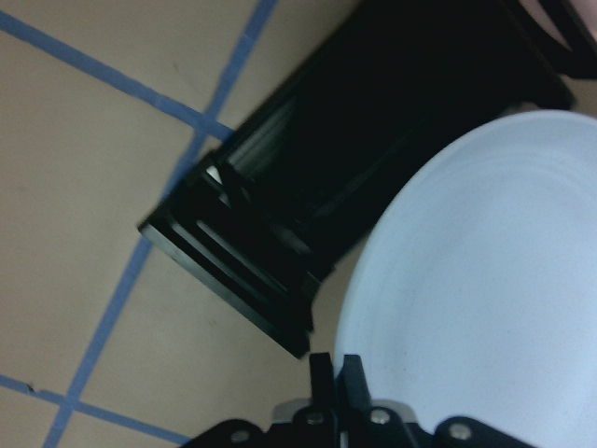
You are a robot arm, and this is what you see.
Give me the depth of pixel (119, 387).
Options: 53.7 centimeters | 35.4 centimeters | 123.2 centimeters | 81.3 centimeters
35.4 centimeters

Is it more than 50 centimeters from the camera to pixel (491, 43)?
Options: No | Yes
No

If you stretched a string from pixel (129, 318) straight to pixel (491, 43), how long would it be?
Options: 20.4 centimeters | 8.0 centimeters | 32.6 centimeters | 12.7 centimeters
32.6 centimeters

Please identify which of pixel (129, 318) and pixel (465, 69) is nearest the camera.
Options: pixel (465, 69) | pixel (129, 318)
pixel (465, 69)

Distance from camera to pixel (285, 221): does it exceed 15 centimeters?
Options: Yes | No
Yes

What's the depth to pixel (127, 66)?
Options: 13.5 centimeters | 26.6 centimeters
26.6 centimeters

